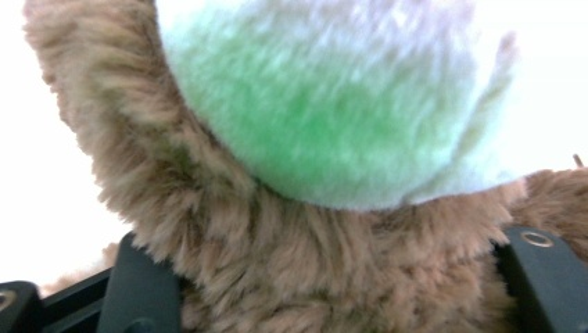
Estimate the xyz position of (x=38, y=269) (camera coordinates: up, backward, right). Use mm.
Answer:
(-39, -112, -96)

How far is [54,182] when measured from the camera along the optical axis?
0.124m

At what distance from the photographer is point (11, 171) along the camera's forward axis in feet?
0.402

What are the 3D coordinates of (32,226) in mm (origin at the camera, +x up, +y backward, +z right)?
(-24, -117, -103)

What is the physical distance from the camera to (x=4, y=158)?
0.124 meters

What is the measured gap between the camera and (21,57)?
13.6 cm

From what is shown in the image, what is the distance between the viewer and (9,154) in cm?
12.4

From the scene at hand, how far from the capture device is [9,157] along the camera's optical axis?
0.407 feet

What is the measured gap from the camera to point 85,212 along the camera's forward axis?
0.120 metres

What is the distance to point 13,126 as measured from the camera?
0.419ft

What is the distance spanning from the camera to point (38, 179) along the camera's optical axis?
0.403 ft
